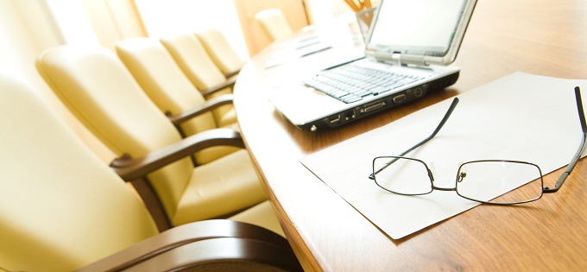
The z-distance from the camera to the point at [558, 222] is 0.530 m.
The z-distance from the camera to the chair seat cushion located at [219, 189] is 1.397 m.
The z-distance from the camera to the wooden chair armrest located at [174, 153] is 1.290 m.
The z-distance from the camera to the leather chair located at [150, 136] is 1.438 m.
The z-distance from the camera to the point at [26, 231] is 0.824 m.
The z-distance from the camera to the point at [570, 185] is 0.565 m.
